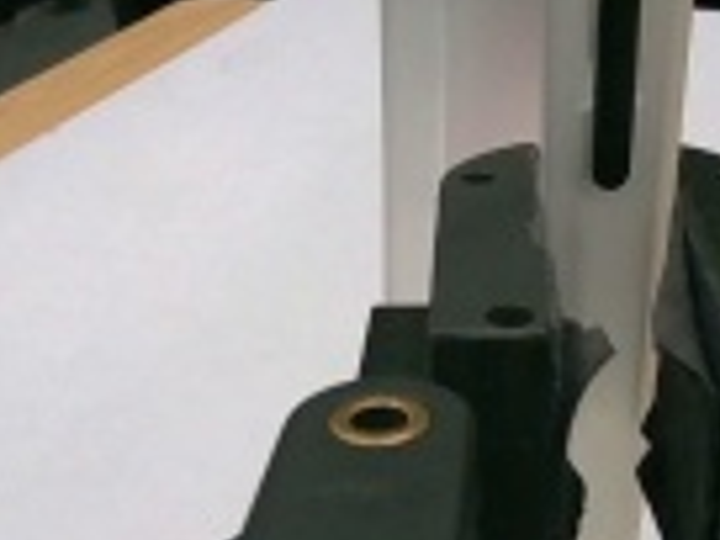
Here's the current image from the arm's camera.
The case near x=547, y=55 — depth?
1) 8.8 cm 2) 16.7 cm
1
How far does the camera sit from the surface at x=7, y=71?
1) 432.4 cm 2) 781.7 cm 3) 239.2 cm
3
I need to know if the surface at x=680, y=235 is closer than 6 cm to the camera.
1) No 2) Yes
1
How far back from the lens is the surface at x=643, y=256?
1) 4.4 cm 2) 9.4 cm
2
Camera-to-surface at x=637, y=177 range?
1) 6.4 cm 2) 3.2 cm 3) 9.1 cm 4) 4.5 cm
3
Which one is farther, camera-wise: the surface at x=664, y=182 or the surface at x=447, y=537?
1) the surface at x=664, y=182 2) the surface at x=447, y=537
1
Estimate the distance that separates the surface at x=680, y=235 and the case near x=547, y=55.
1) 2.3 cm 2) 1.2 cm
1
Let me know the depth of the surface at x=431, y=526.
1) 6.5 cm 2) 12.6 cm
1
